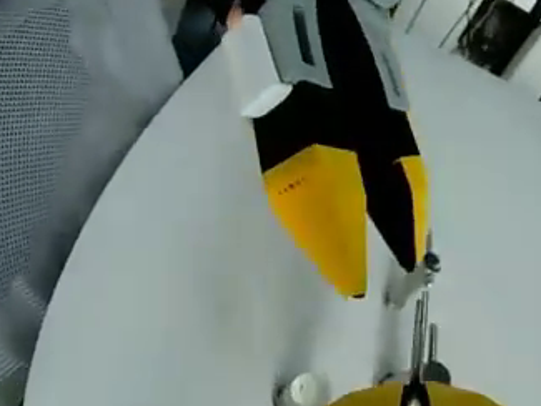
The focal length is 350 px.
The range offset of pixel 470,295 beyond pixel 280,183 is 5.5 inches.
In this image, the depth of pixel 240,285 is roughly 9.2 inches.
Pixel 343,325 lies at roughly 8.8 inches from the camera.
